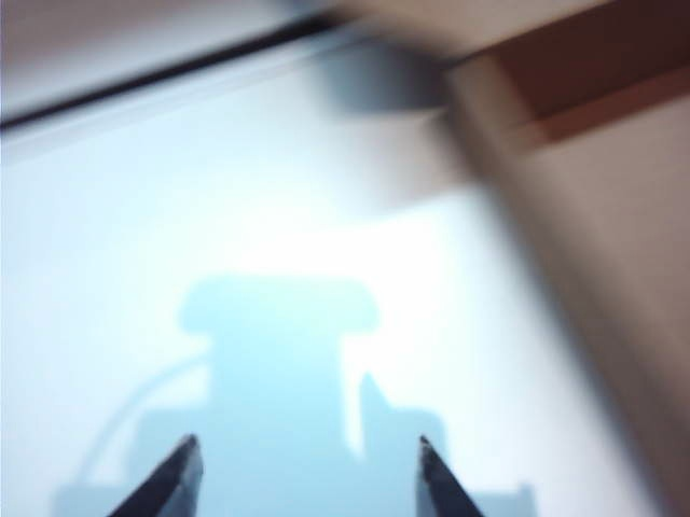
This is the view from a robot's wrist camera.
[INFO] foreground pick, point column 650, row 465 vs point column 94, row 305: Point column 650, row 465.
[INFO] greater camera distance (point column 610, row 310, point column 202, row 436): Point column 202, row 436.
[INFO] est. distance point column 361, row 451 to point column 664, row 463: 11 cm.
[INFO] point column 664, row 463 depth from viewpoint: 17 cm.
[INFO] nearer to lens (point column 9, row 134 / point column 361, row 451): Point column 361, row 451.
